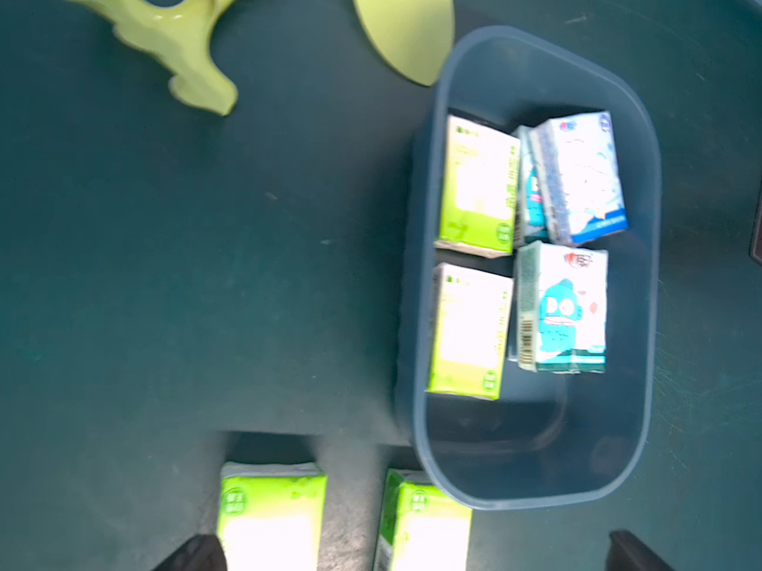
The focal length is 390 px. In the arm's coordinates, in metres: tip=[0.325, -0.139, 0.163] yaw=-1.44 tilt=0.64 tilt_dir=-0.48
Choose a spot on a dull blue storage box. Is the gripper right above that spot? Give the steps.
Dull blue storage box: at (540, 448)
Going straight down, the gripper lands at: (318, 411)
Offset right in the image ≈ 0.151 m
Offset up in the image ≈ -0.034 m
Image right, in the arm's axes = (cos(yaw), sin(yaw)) = (cos(-1.44), sin(-1.44)) = (0.130, -0.991)
Image up, in the arm's axes = (-sin(yaw), cos(yaw)) = (0.991, 0.130)
Move = offset right * image right + offset up * image up = 0.151 * (0.130, -0.991) + (-0.034) * (0.991, 0.130) = (-0.014, -0.154) m
Goal = tip + move = (0.325, -0.139) + (-0.014, -0.154) = (0.311, -0.293) m
Distance to move = sqrt((-0.014)^2 + (-0.154)^2) = 0.155 m
Lined up (within 0.02 m)? 0.155 >= 0.02, so no
